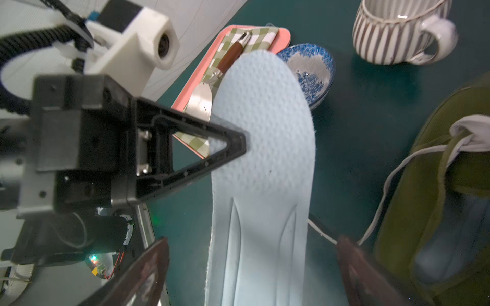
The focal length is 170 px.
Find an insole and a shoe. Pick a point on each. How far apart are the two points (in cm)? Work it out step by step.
Insole: at (265, 158), depth ≈ 12.9 cm
Shoe: at (424, 212), depth ≈ 16.1 cm
Difference across the image ≈ 16.1 cm
Depth difference = 16.1 − 12.9 = 3.2 cm
Total distance = √(difference across the image² + depth difference²) = √(16.1² + 3.2²) = 16.4 cm
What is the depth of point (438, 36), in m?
0.20
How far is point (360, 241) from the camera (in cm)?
20.8
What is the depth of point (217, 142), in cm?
13.0
